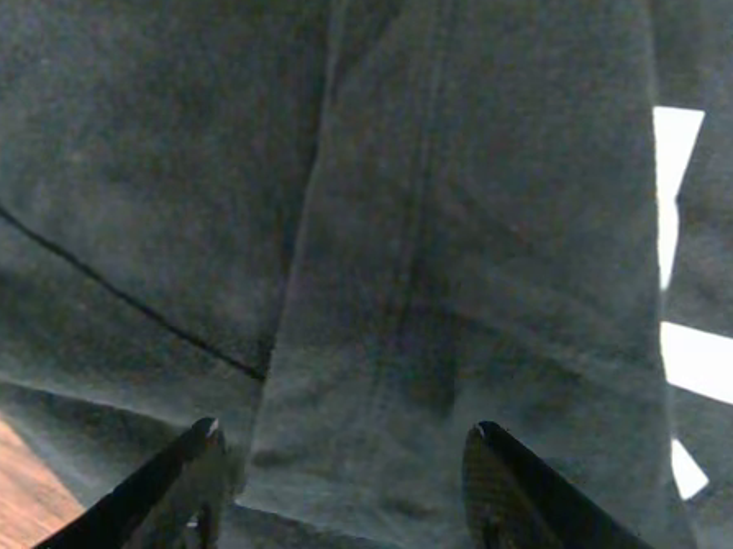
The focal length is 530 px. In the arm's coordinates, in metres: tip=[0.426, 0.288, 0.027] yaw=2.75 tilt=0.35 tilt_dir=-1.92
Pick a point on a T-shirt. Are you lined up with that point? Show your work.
T-shirt: pixel (153, 172)
Where the gripper would land: (345, 400)
Error right in the picture ~ -0.043 m
Error up in the picture ~ 0.050 m
Picture right, in the arm's axes = (cos(yaw), sin(yaw)) = (cos(2.75), sin(2.75)) = (-0.924, 0.382)
Picture up, in the arm's axes = (-sin(yaw), cos(yaw)) = (-0.382, -0.924)
Move = error right * picture right + error up * picture up = -0.043 * (-0.924, 0.382) + 0.050 * (-0.382, -0.924) = (0.021, -0.063) m
Goal = tip + move = (0.426, 0.288) + (0.021, -0.063) = (0.447, 0.225) m
Distance to move = sqrt(0.021**2 + (-0.063)**2) = 0.066 m
Lined up (within 0.02 m)? 0.066 >= 0.02, so no
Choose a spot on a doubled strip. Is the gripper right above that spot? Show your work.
Doubled strip: pixel (463, 287)
Where the gripper would land: (345, 400)
Error right in the picture ~ 0.026 m
Error up in the picture ~ 0.025 m
Picture right, in the arm's axes = (cos(yaw), sin(yaw)) = (cos(2.75), sin(2.75)) = (-0.924, 0.382)
Picture up, in the arm's axes = (-sin(yaw), cos(yaw)) = (-0.382, -0.924)
Move = error right * picture right + error up * picture up = 0.026 * (-0.924, 0.382) + 0.025 * (-0.382, -0.924) = (-0.034, -0.013) m
Goal = tip + move = (0.426, 0.288) + (-0.034, -0.013) = (0.392, 0.275) m
Distance to move = sqrt((-0.034)**2 + (-0.013)**2) = 0.036 m
Lined up (within 0.02 m)? 0.036 >= 0.02, so no
